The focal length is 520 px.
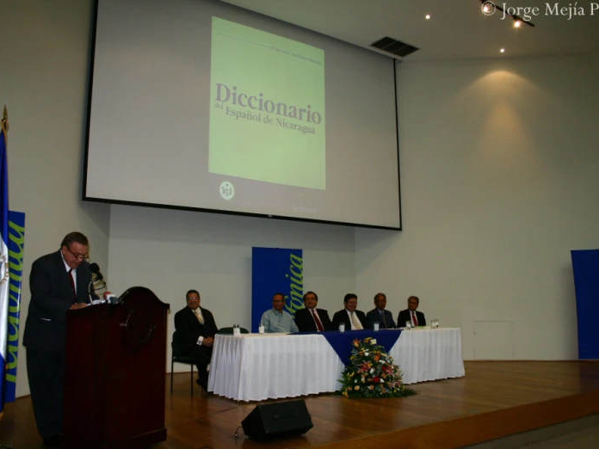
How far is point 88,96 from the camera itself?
238 inches

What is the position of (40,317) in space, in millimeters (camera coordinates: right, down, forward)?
(-1529, 552, 3106)

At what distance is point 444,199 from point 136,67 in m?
5.31

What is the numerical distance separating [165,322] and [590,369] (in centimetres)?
617

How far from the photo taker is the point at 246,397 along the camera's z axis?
181 inches

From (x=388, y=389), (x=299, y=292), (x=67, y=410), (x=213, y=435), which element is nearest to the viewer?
(x=67, y=410)

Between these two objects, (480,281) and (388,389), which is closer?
(388,389)

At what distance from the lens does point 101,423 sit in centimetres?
268

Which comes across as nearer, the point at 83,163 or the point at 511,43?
the point at 83,163

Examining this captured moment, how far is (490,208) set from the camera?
865cm

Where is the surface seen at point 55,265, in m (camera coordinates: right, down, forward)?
(-1.47, 0.25, 3.15)

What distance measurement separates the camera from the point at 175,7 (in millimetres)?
6819

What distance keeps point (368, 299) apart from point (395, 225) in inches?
55.6

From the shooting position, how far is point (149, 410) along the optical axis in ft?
9.70

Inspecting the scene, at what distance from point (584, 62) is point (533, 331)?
15.3 ft

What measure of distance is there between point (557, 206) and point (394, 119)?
120 inches

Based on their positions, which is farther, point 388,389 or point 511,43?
point 511,43

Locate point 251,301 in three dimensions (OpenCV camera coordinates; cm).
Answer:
(-70, 114, 769)

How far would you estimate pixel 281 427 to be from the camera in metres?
3.20

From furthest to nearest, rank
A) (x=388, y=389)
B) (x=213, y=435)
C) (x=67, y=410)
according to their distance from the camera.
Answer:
1. (x=388, y=389)
2. (x=213, y=435)
3. (x=67, y=410)

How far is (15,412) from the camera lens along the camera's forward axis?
4328 millimetres

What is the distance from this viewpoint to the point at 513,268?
8.46m

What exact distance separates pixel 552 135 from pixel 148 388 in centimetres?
807
